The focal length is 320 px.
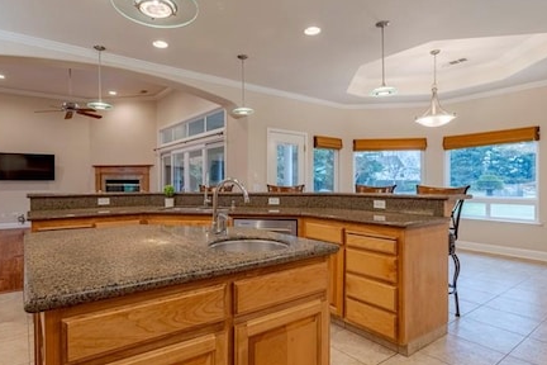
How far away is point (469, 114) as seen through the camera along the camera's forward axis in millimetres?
5985

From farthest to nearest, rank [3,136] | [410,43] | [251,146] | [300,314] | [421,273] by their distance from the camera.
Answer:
[3,136] > [251,146] > [410,43] > [421,273] > [300,314]

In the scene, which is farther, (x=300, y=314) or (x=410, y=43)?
(x=410, y=43)

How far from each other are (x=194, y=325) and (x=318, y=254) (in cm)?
63

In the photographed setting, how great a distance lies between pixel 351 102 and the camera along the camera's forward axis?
651 cm

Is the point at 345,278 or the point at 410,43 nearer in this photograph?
the point at 345,278

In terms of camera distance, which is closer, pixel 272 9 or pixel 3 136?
pixel 272 9

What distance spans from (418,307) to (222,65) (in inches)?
143

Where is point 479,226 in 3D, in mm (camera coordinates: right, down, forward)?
(3520, 765, 5835)

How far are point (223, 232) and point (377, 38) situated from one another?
3.02 m

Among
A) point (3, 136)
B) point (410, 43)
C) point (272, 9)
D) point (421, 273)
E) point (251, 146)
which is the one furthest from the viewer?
point (3, 136)

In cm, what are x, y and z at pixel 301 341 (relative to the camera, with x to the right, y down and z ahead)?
(12, 70, 140)

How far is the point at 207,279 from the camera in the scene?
3.64 ft

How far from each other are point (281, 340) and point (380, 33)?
3.34m

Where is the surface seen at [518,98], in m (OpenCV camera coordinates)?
(3.88, -1.34, 5.48)

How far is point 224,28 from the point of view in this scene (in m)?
3.30

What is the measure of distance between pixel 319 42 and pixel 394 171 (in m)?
3.83

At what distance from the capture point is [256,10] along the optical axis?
117 inches

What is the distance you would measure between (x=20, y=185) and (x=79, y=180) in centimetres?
127

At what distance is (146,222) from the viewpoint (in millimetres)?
3316

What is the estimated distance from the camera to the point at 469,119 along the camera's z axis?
598 cm

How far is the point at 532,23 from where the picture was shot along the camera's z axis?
11.3ft

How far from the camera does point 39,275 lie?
3.20 feet
